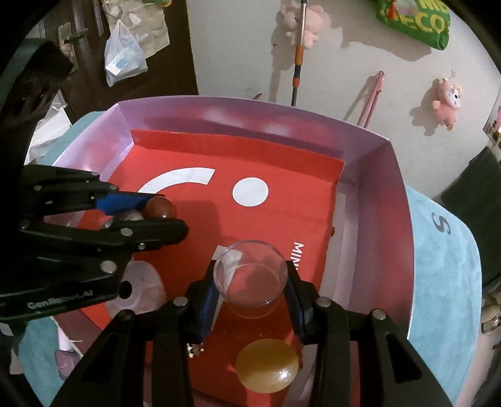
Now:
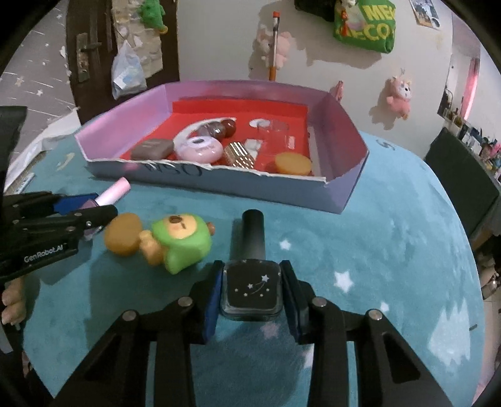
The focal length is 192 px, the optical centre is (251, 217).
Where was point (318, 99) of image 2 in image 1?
[364, 151]
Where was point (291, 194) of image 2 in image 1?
out of view
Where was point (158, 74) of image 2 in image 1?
[164, 50]
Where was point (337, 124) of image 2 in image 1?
[385, 273]
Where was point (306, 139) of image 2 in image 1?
[325, 253]
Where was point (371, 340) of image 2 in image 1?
on the gripper
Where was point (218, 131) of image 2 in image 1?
hidden
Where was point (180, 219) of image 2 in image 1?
out of view
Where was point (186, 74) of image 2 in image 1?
[199, 49]
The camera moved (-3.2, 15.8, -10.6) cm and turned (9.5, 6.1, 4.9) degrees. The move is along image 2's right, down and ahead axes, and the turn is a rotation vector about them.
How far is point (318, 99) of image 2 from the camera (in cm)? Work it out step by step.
Same point in image 1: (364, 151)
Lens distortion: too large to triangulate
Depth by eye ≈ 26.5 cm
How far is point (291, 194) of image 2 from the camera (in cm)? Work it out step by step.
Same point in image 1: out of view, so can't triangulate
Depth by eye ≈ 15.5 cm
